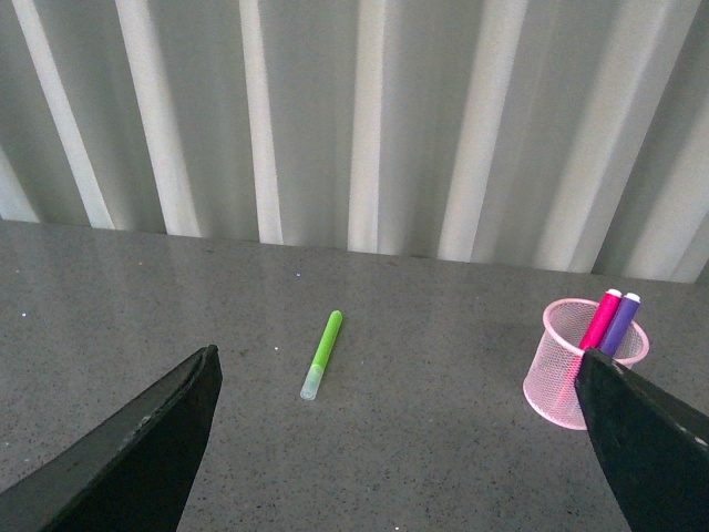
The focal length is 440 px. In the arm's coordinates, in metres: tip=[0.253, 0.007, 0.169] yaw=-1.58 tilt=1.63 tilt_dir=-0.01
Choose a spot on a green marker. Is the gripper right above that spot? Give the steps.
Green marker: at (308, 392)
Going straight down, the gripper lands: below the image
Offset right in the image ≈ -0.048 m
Offset up in the image ≈ 0.263 m
Image right, in the arm's axes = (cos(yaw), sin(yaw)) = (cos(-1.58), sin(-1.58)) = (-0.009, -1.000)
Image up, in the arm's axes = (-sin(yaw), cos(yaw)) = (1.000, -0.009)
Move = offset right · image right + offset up · image up = -0.048 · (-0.009, -1.000) + 0.263 · (1.000, -0.009) = (0.263, 0.046) m
Goal = tip + move = (0.253, 0.007) + (0.263, 0.046) = (0.516, 0.053) m
Distance to move = √(0.263² + 0.046²) = 0.267 m
Lined up (within 0.02 m)? 0.267 ≥ 0.02, so no
